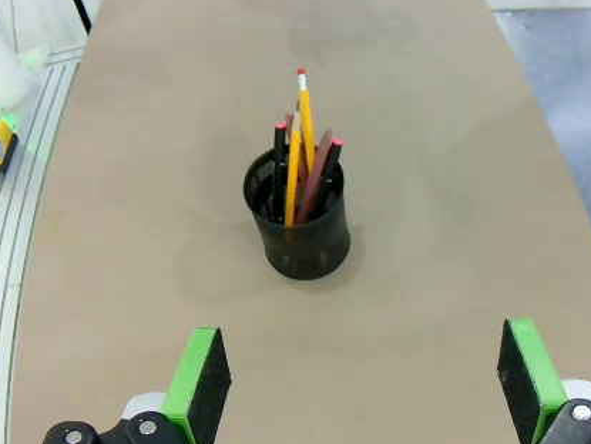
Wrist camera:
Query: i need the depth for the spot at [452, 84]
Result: Around 58.1 cm.
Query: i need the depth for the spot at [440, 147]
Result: Around 53.6 cm.
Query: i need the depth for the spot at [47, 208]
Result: Around 56.3 cm.
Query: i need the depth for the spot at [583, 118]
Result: Around 167.3 cm.
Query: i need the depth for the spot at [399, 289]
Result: Around 45.9 cm.
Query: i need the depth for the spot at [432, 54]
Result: Around 61.4 cm.
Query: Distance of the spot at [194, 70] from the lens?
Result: Around 64.9 cm.
